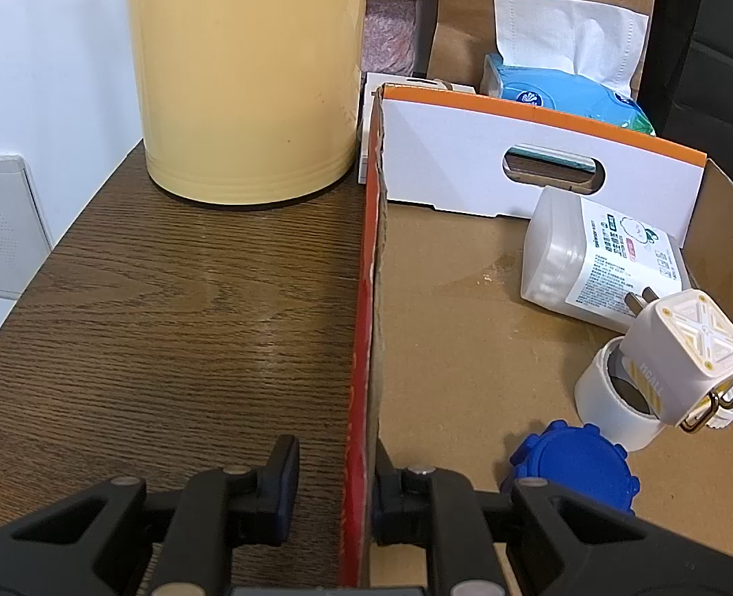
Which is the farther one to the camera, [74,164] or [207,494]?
[74,164]

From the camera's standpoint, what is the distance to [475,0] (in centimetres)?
40.8

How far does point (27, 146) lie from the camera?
62.1 cm

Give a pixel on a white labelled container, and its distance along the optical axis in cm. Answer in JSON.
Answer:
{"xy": [599, 261], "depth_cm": 22.1}

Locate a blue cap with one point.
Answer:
(572, 473)

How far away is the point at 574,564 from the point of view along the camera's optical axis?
2.42 inches

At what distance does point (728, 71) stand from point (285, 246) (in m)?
0.433

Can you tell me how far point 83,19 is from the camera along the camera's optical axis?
490 mm

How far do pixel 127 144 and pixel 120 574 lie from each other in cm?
67.1

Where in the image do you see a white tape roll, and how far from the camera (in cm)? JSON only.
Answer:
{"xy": [607, 404], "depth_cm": 18.8}

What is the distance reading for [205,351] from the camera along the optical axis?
21.7 cm

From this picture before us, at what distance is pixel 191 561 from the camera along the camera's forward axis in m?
0.062

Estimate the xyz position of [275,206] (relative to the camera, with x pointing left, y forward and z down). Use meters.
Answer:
(0.054, 0.298, -0.055)

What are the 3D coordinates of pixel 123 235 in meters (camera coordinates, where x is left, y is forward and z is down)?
(0.139, 0.269, -0.037)

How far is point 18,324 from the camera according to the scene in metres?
0.216

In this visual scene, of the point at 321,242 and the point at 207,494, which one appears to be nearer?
the point at 207,494

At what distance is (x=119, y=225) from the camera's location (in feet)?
0.901

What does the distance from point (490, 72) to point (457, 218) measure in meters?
0.161

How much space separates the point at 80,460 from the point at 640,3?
1.783 ft

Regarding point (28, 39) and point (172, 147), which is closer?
point (172, 147)

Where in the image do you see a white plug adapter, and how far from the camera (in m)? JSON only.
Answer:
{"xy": [688, 357], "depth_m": 0.161}
